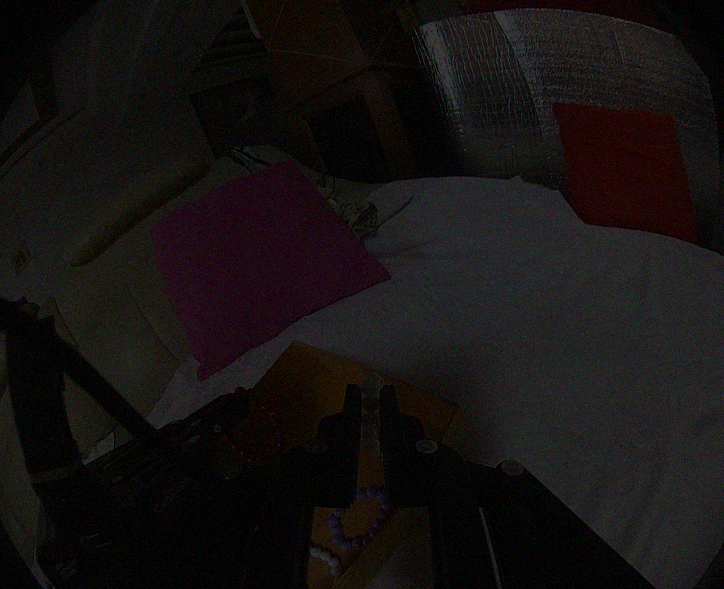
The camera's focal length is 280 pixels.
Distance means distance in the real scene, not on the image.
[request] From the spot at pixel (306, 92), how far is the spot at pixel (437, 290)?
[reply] About 83.4 cm
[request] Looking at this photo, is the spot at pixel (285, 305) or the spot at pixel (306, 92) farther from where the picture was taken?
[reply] The spot at pixel (306, 92)
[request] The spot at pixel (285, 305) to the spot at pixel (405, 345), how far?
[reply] About 21.1 cm
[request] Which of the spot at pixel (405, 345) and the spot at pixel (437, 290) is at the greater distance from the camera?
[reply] The spot at pixel (437, 290)
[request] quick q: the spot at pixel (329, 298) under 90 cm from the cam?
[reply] Yes
